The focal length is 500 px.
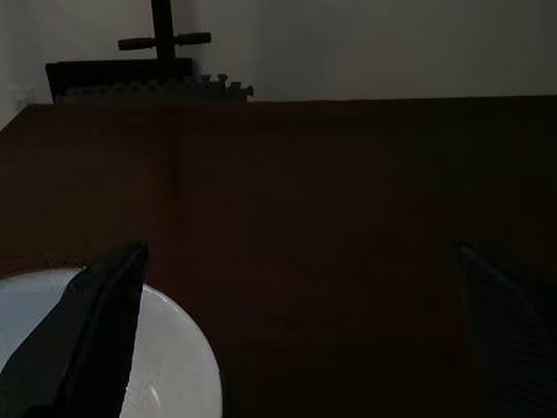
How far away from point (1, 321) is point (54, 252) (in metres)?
0.102

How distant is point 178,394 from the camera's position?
0.736 feet

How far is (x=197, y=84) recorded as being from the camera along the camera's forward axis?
50.34 inches

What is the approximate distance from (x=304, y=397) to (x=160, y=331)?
77 mm

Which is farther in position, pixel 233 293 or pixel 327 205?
pixel 327 205

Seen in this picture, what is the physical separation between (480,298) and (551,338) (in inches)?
0.85

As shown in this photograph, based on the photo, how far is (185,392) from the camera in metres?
0.221

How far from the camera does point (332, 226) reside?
377 millimetres

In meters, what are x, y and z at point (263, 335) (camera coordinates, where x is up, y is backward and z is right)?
(-0.070, -0.282, -0.008)

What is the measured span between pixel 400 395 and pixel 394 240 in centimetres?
13.4

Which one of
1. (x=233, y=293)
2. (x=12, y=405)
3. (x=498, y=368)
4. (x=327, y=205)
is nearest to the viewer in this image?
(x=12, y=405)

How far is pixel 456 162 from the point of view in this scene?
18.51 inches

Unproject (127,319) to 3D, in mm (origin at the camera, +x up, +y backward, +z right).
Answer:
(-20, -90, -27)

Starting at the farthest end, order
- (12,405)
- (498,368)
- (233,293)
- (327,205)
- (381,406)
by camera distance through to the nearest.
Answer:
1. (327,205)
2. (233,293)
3. (381,406)
4. (498,368)
5. (12,405)

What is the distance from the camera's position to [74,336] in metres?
0.073

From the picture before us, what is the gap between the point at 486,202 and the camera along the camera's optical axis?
0.411 metres

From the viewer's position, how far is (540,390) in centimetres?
8.1

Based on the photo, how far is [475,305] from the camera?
4.03 inches

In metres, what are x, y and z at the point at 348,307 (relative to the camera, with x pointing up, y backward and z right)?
(-0.058, -0.302, 0.041)

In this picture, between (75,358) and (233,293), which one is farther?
(233,293)

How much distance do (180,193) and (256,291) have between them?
138mm

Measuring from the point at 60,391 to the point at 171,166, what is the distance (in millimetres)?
402

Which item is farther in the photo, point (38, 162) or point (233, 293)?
point (38, 162)
